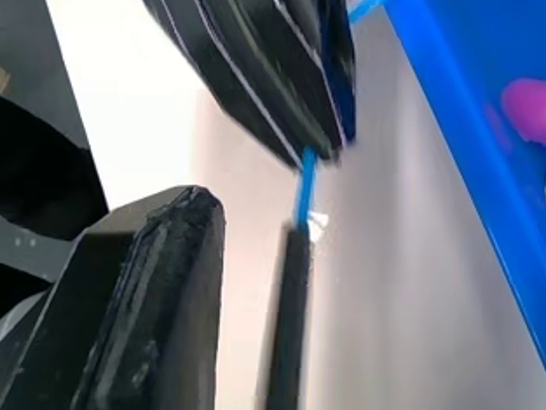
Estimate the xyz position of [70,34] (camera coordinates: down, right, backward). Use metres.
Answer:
(-0.086, -0.100, -0.346)

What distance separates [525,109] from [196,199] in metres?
0.124

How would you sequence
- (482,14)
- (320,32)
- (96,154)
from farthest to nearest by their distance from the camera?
(96,154)
(482,14)
(320,32)

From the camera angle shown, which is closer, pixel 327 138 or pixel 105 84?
pixel 327 138

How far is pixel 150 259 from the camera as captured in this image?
7.5 centimetres

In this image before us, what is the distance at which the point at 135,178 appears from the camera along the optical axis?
0.981 ft

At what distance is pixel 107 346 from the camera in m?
0.064

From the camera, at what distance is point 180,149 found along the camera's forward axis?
0.290m

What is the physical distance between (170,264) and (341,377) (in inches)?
6.33

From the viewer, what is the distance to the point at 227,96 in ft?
0.382

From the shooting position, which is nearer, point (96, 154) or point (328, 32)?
point (328, 32)

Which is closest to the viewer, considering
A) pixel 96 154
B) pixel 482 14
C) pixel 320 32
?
pixel 320 32

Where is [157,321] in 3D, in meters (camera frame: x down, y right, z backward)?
(0.011, -0.011, -0.068)

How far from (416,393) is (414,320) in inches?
0.86

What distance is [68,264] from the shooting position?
0.074 metres

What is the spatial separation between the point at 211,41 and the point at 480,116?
0.067 meters

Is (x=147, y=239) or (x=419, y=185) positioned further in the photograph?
(x=419, y=185)

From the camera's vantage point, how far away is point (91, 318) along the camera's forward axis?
0.217ft

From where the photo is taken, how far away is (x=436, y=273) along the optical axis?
8.53 inches

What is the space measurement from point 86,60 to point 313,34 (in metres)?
0.252

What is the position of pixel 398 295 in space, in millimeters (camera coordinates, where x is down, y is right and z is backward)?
(29, 41, -222)

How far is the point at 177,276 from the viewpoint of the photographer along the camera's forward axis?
75mm

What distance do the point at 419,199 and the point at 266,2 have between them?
130 mm
